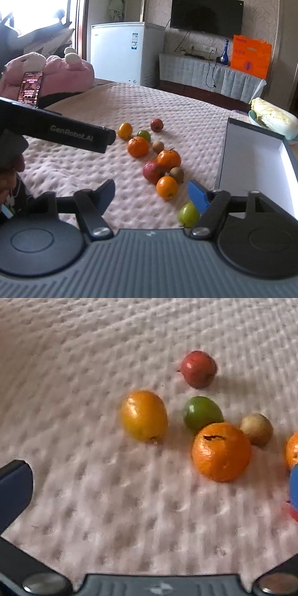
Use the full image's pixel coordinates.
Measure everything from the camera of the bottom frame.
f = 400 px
Prompt: Which is at a greater distance from the camera, the surface at <227, 528> or the surface at <67, 319>?
Response: The surface at <67, 319>

Prompt: depth of the pink cover at <36, 358>
(in inches) Roughly is fine.
Response: Around 14in

Prompt: Find the distance between the surface at <289, 517> and the pink cover at <36, 358>. (in inches) Roughly is fine.
Response: Around 11in

Prompt: how far away is the surface at <291, 459> from the camera in this shot
(in inches) Roughly is fine.
Response: Around 10in

Prompt: What's the length of the vector from the surface at <87, 527> to the surface at <67, 319>? (in inches) Roughly is fine.
Response: Around 11in

Prompt: Distance between the surface at <133, 546> and the surface at <291, 459> please
(in inches) Roughly is fine.
Response: Around 5in

Prompt: Of the surface at <87, 527> and the surface at <29, 398>, which lies nearer to the camera?
Response: The surface at <87, 527>

Prompt: What distance separates the surface at <133, 546> from the camera? (in inches) Roughly is fine.
Response: Around 9in

